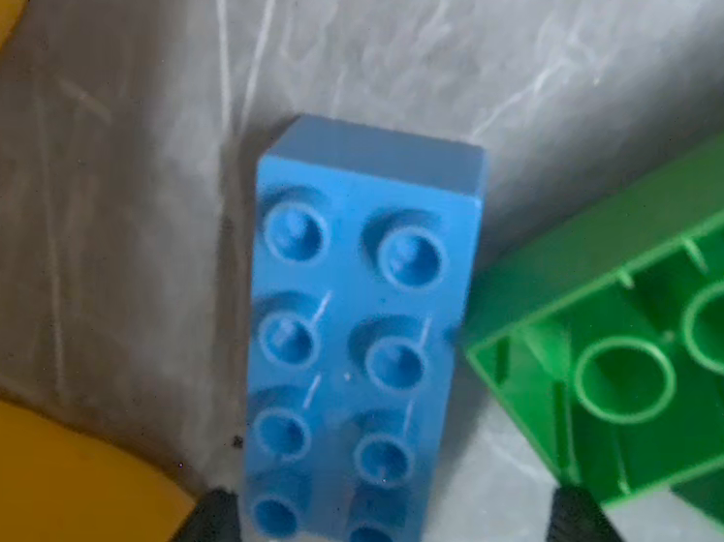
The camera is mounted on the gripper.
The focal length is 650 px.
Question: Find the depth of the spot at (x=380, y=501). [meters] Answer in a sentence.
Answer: The distance from the camera to the spot at (x=380, y=501) is 0.109 m.

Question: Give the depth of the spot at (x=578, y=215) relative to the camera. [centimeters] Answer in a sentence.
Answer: The estimated depth of the spot at (x=578, y=215) from the camera is 9.7 cm.

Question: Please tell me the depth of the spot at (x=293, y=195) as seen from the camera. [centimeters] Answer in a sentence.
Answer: Looking through the camera, the spot at (x=293, y=195) is about 8.8 cm away.

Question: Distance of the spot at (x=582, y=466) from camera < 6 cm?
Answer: no

